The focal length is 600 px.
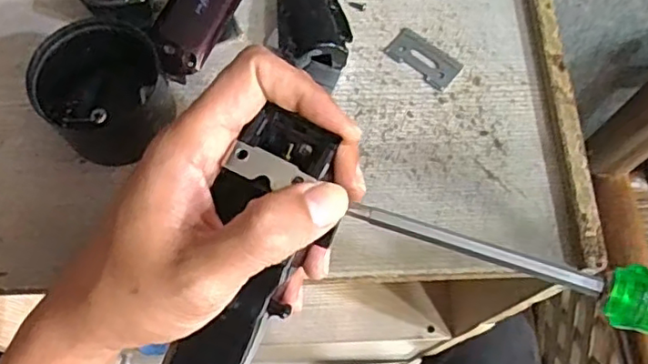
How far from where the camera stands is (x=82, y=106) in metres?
0.318

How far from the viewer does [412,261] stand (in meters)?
0.301

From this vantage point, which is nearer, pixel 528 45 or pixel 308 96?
pixel 308 96

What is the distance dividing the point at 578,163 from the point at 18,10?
0.325 m

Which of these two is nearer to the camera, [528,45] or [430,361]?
[528,45]

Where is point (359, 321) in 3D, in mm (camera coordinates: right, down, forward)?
(33, 130, 559)

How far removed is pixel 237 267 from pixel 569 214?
0.185m

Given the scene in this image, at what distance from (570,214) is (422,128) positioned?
0.087 metres

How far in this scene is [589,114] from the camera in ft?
2.760

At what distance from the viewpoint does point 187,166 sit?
0.224 meters

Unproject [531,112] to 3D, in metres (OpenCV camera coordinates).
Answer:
(0.114, -0.038, 0.329)

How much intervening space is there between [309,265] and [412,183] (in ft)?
0.263

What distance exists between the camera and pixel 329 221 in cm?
22.4

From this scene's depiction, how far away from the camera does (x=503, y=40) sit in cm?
34.6

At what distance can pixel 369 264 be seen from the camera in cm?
30.0

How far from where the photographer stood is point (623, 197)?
2.577 feet

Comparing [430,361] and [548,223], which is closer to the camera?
[548,223]

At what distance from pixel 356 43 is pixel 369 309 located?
0.297 meters

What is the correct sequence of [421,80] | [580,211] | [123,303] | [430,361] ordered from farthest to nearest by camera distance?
[430,361] → [421,80] → [580,211] → [123,303]

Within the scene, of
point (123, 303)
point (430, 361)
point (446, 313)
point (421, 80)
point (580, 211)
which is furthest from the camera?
point (430, 361)

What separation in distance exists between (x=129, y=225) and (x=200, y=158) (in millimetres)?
36

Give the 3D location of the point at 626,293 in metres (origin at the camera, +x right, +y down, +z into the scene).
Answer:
(0.103, 0.038, 0.203)

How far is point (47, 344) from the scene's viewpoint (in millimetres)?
241
